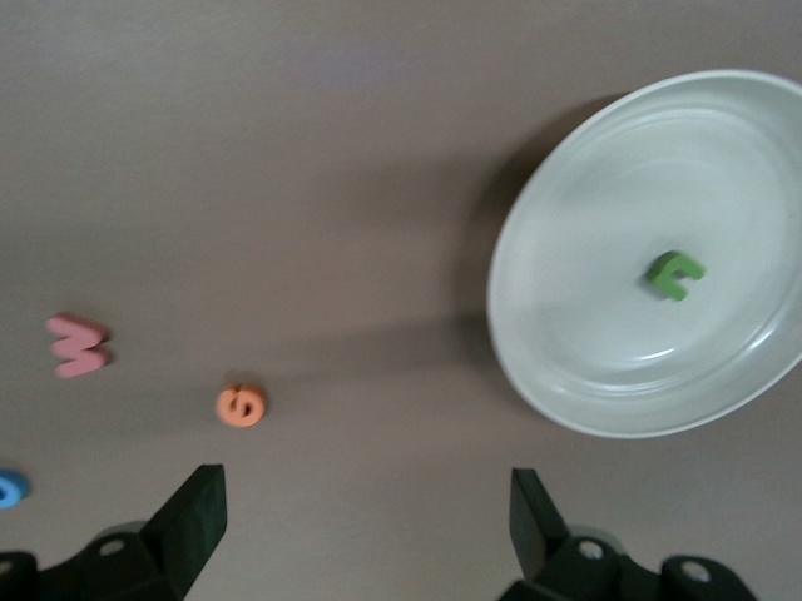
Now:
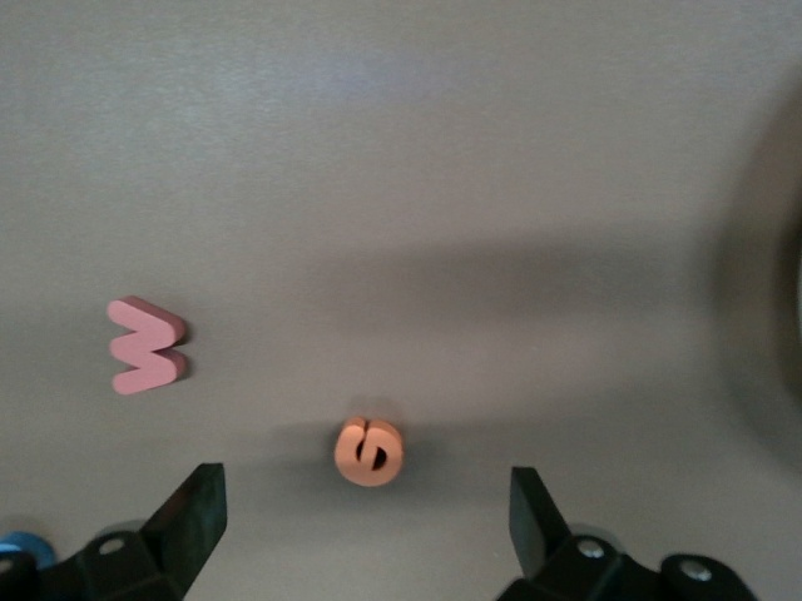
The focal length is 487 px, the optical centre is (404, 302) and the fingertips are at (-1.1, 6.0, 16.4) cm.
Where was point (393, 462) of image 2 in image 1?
[258, 410]
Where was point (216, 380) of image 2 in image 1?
[130, 364]
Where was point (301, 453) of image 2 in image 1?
[191, 408]
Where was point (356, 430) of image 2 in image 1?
[230, 392]
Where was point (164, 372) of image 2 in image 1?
[93, 362]
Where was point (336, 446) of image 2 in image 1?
[216, 403]
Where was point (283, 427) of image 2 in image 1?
[178, 392]
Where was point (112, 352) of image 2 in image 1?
[52, 351]
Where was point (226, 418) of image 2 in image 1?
[139, 388]
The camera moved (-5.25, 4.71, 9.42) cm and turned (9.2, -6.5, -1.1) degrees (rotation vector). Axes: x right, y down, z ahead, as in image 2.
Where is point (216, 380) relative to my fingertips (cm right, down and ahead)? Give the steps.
Match in image 1: (130, 364)
Lens distortion: small
With the camera's turn undone = (130, 364) rotated by (-9.2, 6.5, 1.1) degrees = (190, 435)
Disparity in y = 435 - 380 = 55 px
Pixels from centre = 435 - 302 = 133 px
Depth = (focal length × move down - pixels from centre × move ahead) / disparity = (487 × 4.71 - 133 × 9.42) / 55 = (2293.77 - 1252.86) / 55 = 1040.91 / 55 = 18.9 cm
Right of the camera = (x - centre x) × depth / focal length = (216 - 404) × 18.9 / 487 = -7.3 cm
Down from the camera = (y - centre y) × depth / focal length = (380 - 302) × 18.9 / 487 = 3.0 cm
Offset = (right, down, depth) - fingertips = (-7.3, 3.0, 18.9) - (-1.1, 6.0, 16.4) = (-6.2, -3.0, 2.5) cm
Between the fingers? no
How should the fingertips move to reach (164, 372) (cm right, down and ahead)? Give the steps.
Match in image 1: (93, 362)
Lens distortion: small
With the camera's turn undone = (93, 362) rotated by (-9.2, 6.5, 1.1) degrees = (156, 432)
Disparity in y = 432 - 372 = 60 px
Pixels from centre = 432 - 302 = 130 px
Depth = (focal length × move down - pixels from centre × move ahead) / disparity = (487 × 4.71 - 130 × 9.42) / 60 = (2293.77 - 1224.6) / 60 = 1069.17 / 60 = 17.8 cm
Right of the camera = (x - centre x) × depth / focal length = (164 - 404) × 17.8 / 487 = -8.8 cm
Down from the camera = (y - centre y) × depth / focal length = (372 - 302) × 17.8 / 487 = 2.6 cm
Offset = (right, down, depth) - fingertips = (-8.8, 2.6, 17.8) - (-1.1, 6.0, 16.4) = (-7.7, -3.4, 1.4) cm
Between the fingers? no
